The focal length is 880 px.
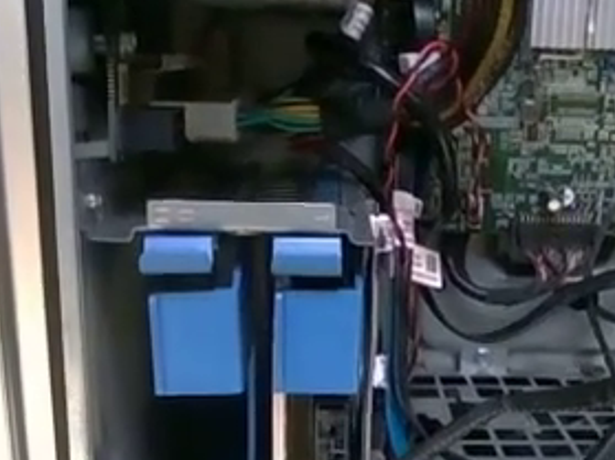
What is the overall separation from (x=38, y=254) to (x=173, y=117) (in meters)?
0.166

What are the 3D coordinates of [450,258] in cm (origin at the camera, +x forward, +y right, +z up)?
(35.0, 5.8, -1.2)

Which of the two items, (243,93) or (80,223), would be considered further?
(243,93)

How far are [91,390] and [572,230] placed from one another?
20.8cm

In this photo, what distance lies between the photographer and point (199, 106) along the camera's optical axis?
0.831 feet

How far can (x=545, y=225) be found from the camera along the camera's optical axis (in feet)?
1.120

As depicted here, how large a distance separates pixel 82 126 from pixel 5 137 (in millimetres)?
164

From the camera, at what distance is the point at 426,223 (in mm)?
303

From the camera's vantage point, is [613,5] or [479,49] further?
[613,5]

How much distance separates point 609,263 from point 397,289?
119mm

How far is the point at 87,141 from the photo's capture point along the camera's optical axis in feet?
0.686

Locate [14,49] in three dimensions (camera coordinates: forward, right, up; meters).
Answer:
(0.351, -0.115, 0.071)

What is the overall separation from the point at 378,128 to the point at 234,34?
0.079 m

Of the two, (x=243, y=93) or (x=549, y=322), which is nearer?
(x=243, y=93)

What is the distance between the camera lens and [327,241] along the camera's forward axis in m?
0.209

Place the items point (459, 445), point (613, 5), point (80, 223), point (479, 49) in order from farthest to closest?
point (613, 5), point (459, 445), point (479, 49), point (80, 223)

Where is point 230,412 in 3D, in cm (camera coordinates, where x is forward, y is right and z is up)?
(34.2, -3.0, -7.2)

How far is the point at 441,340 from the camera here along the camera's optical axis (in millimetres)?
367

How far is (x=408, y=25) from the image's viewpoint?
317 mm

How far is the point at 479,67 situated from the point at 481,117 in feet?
0.215

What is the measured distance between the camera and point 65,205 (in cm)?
19.6

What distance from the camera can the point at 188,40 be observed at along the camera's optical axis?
26.5 centimetres

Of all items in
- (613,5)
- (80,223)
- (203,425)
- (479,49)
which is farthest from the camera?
(203,425)
